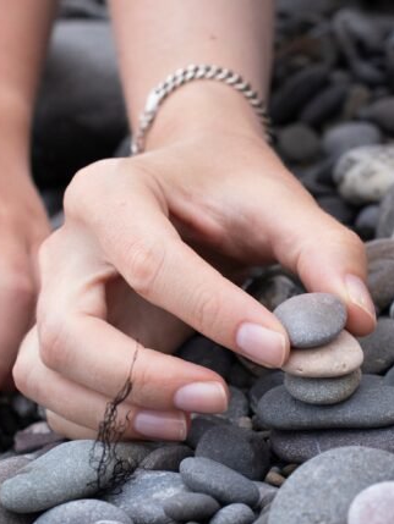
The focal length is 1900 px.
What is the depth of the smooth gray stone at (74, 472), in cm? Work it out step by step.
Endpoints: (0, 494), (148, 447)
True size ≈ 4.1 cm
Apparent size = √((148 - 0)² + (494 - 447)²) = 155 px
Distance from the camera = focal length × true size / apparent size = 1900 × 4.1 / 155 = 50.3 cm
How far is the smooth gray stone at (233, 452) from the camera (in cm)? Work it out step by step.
Endpoints: (201, 434), (270, 464)
True size ≈ 2.0 cm
Apparent size = √((270 - 201)² + (464 - 434)²) = 75 px
Distance from the camera = focal length × true size / apparent size = 1900 × 2.0 / 75 = 50.7 cm
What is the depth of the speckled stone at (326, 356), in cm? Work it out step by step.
Endpoints: (284, 371), (360, 344)
True size ≈ 2.1 cm
Apparent size = √((360 - 284)² + (371 - 344)²) = 81 px
Distance from the camera = focal length × true size / apparent size = 1900 × 2.1 / 81 = 49.3 cm
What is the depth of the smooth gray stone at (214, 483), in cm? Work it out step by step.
Endpoints: (178, 466), (259, 498)
True size ≈ 2.2 cm
Apparent size = √((259 - 178)² + (498 - 466)²) = 87 px
Distance from the camera = focal length × true size / apparent size = 1900 × 2.2 / 87 = 48.0 cm
